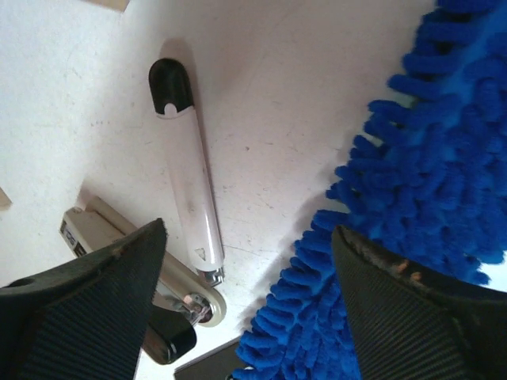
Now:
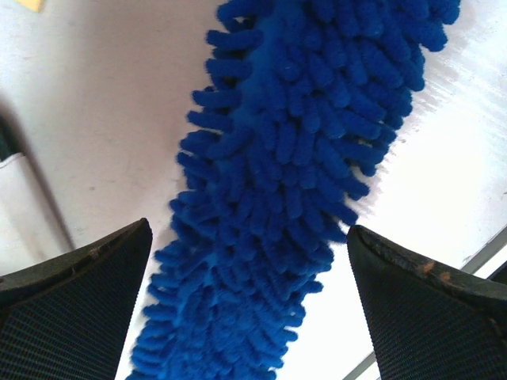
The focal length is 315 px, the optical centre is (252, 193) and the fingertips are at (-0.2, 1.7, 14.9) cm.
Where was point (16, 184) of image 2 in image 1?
[184, 136]
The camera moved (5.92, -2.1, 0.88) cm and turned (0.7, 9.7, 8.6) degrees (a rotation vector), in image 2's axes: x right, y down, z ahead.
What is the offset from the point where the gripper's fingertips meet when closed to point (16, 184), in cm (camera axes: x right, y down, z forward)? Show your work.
Same point in image 1: (184, 136)
Lens distortion: small
With the camera's turn undone = (184, 136) rotated by (-0.7, -9.7, -8.6) degrees = (118, 152)
Parallax in x = 118 − 16 = 102 px
Pixels from centre = 118 − 252 = -134 px
Depth = (focal length × move right − pixels from centre × move ahead) / parallax = (315 × 5.92 − (-134) × 0.88) / 102 = (1864.8 − (-117.92)) / 102 = 1982.72 / 102 = 19.4 cm
Right of the camera ≈ -14.8 cm
Down from the camera ≈ -0.5 cm
Offset = (right, down, depth) − fingertips = (-14.8, -0.5, 19.4) − (-0.2, 1.7, 14.9) = (-14.6, -2.2, 4.5) cm
Would closing now pinch that exact spot? no
